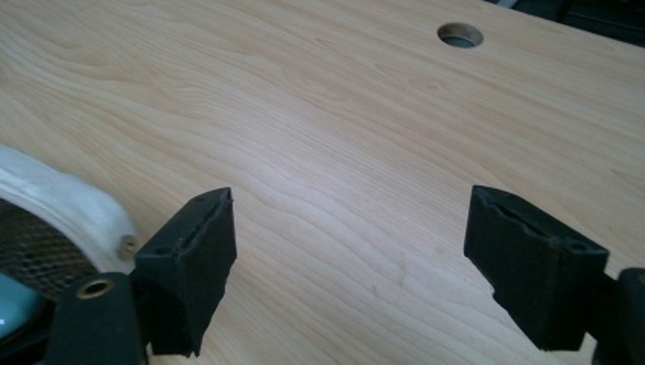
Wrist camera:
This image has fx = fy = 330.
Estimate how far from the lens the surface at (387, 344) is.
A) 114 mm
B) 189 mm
B) 189 mm
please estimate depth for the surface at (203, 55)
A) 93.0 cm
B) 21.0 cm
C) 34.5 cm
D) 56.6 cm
C) 34.5 cm
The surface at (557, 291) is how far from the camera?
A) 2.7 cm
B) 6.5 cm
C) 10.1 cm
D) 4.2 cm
B) 6.5 cm
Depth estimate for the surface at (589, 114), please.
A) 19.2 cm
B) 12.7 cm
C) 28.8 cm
C) 28.8 cm
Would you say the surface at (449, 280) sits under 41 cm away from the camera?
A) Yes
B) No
A) Yes
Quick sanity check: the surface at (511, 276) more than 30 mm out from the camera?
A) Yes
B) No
A) Yes
